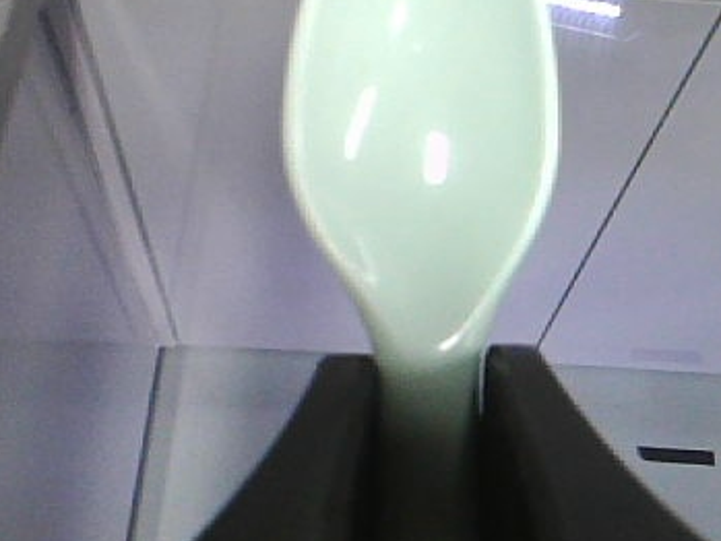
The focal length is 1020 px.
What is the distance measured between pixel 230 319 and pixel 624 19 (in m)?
0.561

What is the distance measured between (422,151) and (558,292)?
2.702 feet

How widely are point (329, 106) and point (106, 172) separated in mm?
699

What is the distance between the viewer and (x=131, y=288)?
947mm

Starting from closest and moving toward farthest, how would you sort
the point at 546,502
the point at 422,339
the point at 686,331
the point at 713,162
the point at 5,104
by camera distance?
the point at 546,502 → the point at 422,339 → the point at 5,104 → the point at 713,162 → the point at 686,331

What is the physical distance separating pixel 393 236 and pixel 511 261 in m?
0.014

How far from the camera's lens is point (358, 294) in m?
0.117

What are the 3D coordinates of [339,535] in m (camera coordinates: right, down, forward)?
(-0.001, 0.021, 0.083)

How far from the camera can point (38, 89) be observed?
1.954ft

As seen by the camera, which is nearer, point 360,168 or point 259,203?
point 360,168

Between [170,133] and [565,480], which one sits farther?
[170,133]

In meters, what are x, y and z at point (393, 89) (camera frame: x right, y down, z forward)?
(0.004, -0.021, 0.116)

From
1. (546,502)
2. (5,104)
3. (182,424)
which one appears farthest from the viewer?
(182,424)

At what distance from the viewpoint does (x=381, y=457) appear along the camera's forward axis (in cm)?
11.6

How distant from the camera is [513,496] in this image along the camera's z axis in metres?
0.097

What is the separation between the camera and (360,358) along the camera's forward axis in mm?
117

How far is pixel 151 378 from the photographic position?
1.088 m

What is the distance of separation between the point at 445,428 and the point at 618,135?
2.001 feet

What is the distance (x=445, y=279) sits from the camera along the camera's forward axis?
0.383 ft

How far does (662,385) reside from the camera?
1295 mm

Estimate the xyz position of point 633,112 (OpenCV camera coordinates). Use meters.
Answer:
(0.181, -0.104, 0.662)

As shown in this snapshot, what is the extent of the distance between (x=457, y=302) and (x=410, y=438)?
0.016 metres

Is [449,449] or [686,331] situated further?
[686,331]
